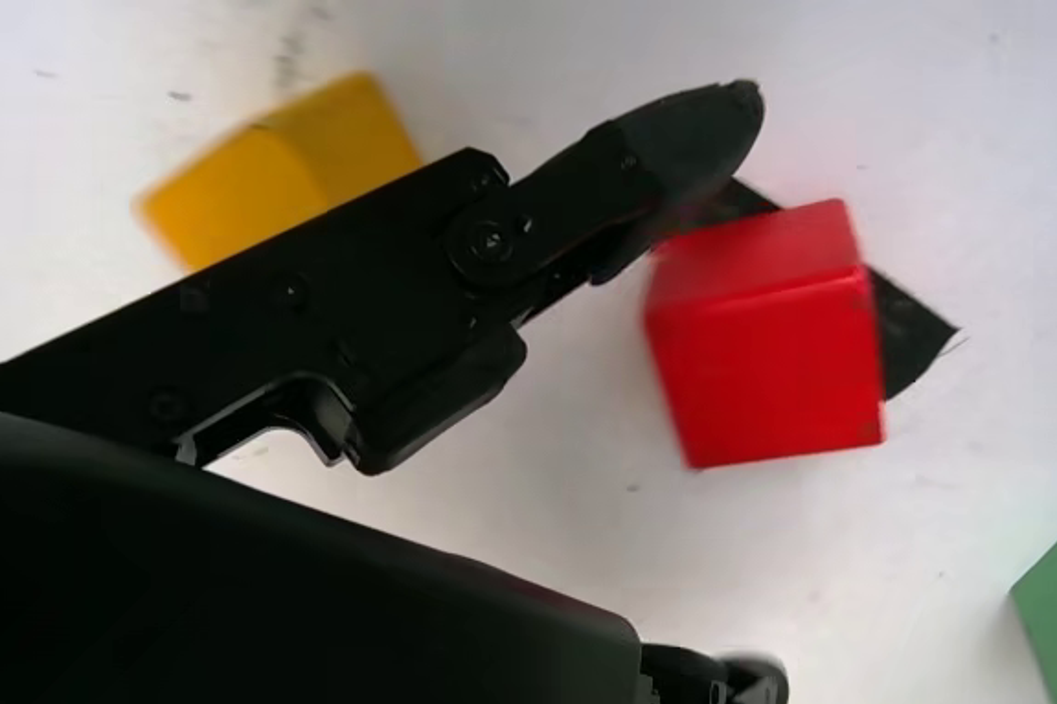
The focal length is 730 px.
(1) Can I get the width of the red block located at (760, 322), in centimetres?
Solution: 4.6 cm
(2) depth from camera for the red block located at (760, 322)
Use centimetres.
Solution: 15.0 cm
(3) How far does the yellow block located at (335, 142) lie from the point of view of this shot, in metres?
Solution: 0.161 m
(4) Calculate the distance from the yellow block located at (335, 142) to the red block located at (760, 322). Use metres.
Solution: 0.102 m
